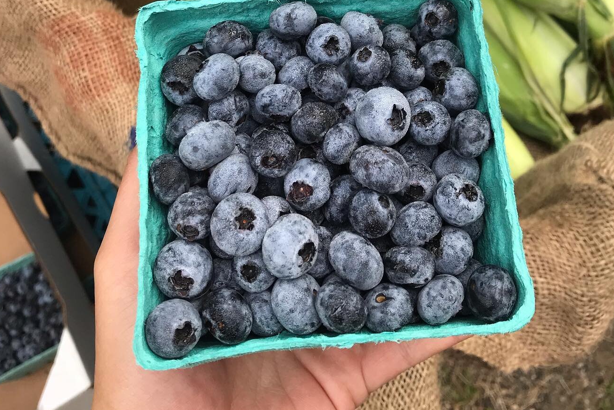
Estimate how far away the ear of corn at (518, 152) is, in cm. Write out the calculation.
Edge pixels: (503, 116), (518, 178)
Physical span ≈ 3.5 cm
Apparent span = √((518 − 503)² + (178 − 116)²) = 64 px
Focal length ≈ 720 px
Distance = focal length × physical span / apparent span = 720 × 3.5 / 64 = 39.4 cm
